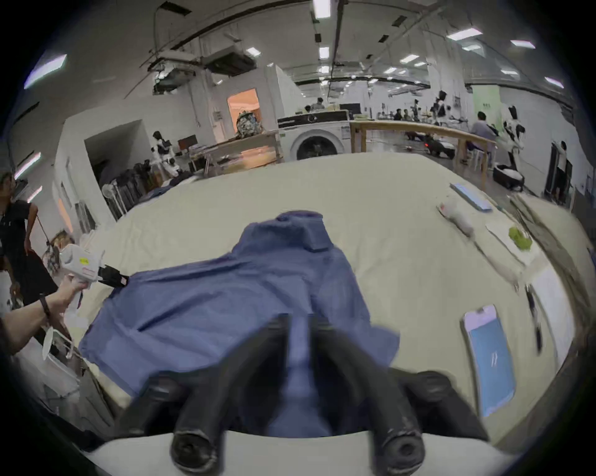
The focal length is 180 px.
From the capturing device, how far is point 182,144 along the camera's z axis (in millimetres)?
4155

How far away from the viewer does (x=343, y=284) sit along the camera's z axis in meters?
0.235

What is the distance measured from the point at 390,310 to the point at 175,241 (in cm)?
56.7

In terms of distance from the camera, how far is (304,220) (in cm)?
32.9

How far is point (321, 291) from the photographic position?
9.33 inches

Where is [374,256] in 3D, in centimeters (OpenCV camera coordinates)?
(13.7, 3.3, 29.5)

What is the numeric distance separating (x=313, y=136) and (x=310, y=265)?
1353mm

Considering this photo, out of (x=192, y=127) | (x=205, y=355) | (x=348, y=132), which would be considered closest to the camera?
(x=205, y=355)

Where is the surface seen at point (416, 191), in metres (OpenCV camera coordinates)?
(0.372, -0.147, 0.462)

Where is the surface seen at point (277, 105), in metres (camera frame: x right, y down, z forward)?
(-0.690, -4.582, 4.975)

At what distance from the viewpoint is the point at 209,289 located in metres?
0.280

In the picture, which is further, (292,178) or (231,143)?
(231,143)

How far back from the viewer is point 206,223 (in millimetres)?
510

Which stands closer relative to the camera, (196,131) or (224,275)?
(224,275)

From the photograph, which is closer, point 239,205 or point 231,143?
point 239,205

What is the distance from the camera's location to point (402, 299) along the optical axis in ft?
0.717

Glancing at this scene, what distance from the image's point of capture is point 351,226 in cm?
37.7

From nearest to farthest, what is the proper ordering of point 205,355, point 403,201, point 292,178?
1. point 205,355
2. point 403,201
3. point 292,178

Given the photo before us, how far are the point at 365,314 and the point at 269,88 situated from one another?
6.895 meters

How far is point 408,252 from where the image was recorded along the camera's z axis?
0.285 metres

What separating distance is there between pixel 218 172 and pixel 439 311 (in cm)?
223.9

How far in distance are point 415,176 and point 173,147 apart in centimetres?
617.9

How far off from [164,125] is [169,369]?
631.0cm
